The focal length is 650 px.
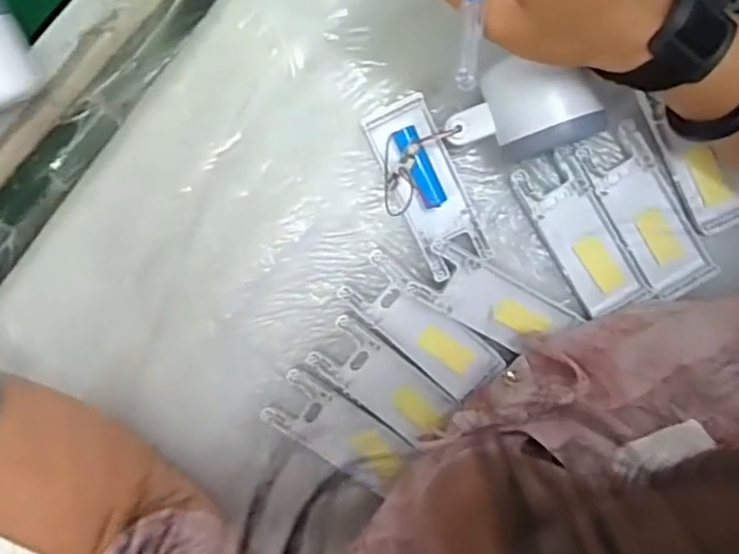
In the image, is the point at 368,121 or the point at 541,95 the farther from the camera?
the point at 368,121

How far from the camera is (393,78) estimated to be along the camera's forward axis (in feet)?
1.26

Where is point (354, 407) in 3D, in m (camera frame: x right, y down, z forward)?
(-0.010, 0.083, 0.418)

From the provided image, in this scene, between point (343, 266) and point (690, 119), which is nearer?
point (690, 119)

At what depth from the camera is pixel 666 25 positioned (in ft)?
0.95

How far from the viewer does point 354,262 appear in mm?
403

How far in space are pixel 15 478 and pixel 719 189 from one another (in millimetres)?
427

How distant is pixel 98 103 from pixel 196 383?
18.4 cm

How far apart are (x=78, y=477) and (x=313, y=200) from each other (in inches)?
8.18

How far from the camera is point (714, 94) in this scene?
32.4 centimetres

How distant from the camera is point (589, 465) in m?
0.28

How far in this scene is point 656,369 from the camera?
1.047 ft

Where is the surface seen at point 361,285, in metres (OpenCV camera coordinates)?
(-0.005, 0.005, 0.403)

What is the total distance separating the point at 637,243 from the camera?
1.298 ft

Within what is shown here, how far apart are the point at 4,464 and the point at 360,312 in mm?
209

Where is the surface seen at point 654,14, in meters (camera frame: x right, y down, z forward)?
(0.126, -0.117, 0.290)

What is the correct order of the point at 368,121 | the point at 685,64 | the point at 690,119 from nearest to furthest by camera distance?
the point at 685,64 → the point at 690,119 → the point at 368,121

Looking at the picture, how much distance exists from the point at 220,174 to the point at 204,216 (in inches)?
1.09

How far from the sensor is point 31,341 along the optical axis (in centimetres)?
41.8

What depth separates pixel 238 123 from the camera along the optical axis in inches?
15.52

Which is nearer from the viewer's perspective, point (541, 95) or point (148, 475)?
point (541, 95)

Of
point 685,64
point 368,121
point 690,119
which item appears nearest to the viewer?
point 685,64

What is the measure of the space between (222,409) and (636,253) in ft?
0.90
